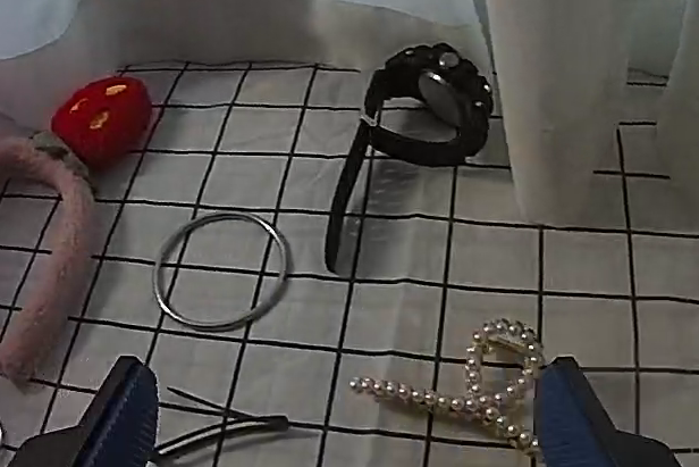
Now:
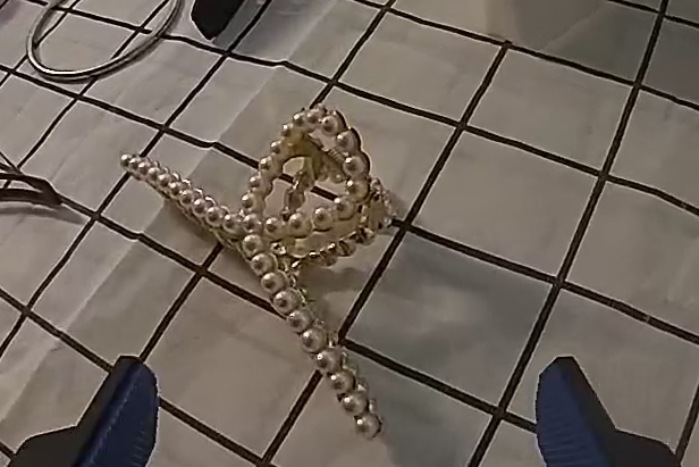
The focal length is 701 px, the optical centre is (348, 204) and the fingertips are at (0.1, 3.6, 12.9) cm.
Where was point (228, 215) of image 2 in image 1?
[463, 401]
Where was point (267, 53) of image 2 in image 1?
[385, 274]
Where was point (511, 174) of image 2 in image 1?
[584, 315]
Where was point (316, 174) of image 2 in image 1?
[505, 359]
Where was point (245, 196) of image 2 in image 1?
[472, 386]
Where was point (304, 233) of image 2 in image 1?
[517, 396]
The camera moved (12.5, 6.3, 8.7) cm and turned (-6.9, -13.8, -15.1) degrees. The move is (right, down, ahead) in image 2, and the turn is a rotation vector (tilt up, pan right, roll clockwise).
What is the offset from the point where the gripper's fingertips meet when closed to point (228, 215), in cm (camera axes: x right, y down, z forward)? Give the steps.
Same point in image 1: (463, 401)
Lens distortion: small
Corrected for the turn = (463, 401) rotated by (6.9, 13.8, 15.1) degrees = (591, 369)
Parallax in x = 591 - 228 = 363 px
Pixels from centre = 591 - 348 = 243 px
Depth = (focal length * move right - pixels from centre * move ahead) / parallax = (701 * 12.5 - 243 * 8.7) / 363 = (8762.5 - 2114.1) / 363 = 6648.4 / 363 = 18.3 cm
Right of the camera = (x - centre x) * depth / focal length = (228 - 348) * 18.3 / 701 = -3.1 cm
Down from the camera = (y - centre y) * depth / focal length = (215 - 204) * 18.3 / 701 = 0.3 cm
Offset = (right, down, depth) - fingertips = (-3.1, 0.3, 18.3) - (0.1, 3.6, 12.9) = (-3.2, -3.3, 5.4) cm
Would closing now pinch that exact spot? no
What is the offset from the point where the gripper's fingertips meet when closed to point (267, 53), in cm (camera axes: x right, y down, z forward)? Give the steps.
Same point in image 1: (385, 274)
Lens distortion: small
Corrected for the turn = (385, 274) rotated by (6.9, 13.8, 15.1) degrees = (548, 221)
Parallax in x = 548 - 267 = 281 px
Pixels from centre = 548 - 348 = 200 px
Depth = (focal length * move right - pixels from centre * move ahead) / parallax = (701 * 12.5 - 200 * 8.7) / 281 = (8762.5 - 1740) / 281 = 7022.5 / 281 = 25.0 cm
Right of the camera = (x - centre x) * depth / focal length = (267 - 348) * 25.0 / 701 = -2.9 cm
Down from the camera = (y - centre y) * depth / focal length = (53 - 204) * 25.0 / 701 = -5.4 cm
Offset = (right, down, depth) - fingertips = (-2.9, -5.4, 25.0) - (0.1, 3.6, 12.9) = (-3.0, -9.0, 12.1) cm
Would closing now pinch that exact spot? no
